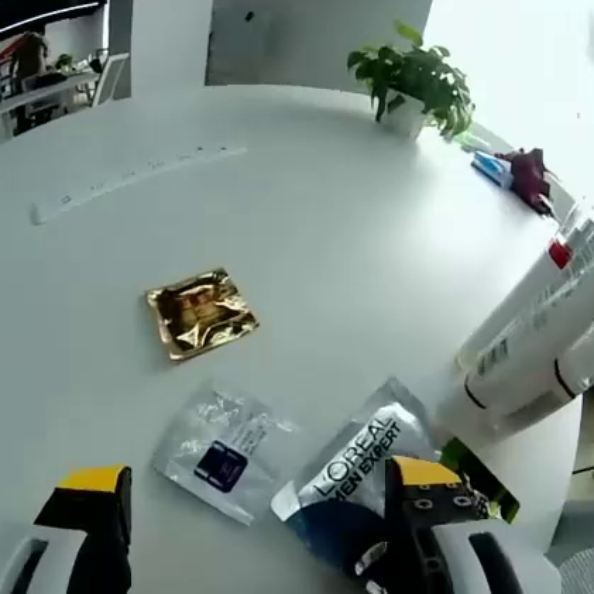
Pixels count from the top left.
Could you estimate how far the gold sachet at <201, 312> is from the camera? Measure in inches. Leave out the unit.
8.1
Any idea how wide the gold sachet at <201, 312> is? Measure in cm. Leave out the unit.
6.4
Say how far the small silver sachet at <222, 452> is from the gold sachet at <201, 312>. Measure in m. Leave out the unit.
0.096
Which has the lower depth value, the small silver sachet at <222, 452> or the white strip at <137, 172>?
small silver sachet
